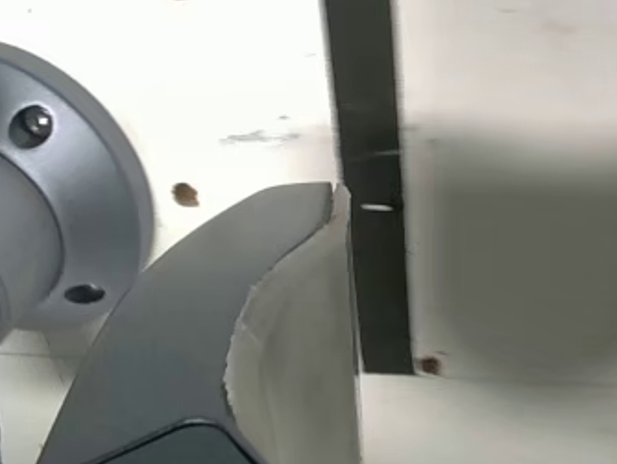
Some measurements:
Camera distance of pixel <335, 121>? 21.5 centimetres
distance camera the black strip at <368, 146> 21.7 centimetres
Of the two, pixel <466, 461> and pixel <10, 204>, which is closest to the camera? Pixel <10, 204>
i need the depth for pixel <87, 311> 25.3 centimetres
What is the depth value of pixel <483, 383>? 25.4 centimetres
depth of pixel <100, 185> 22.8 centimetres
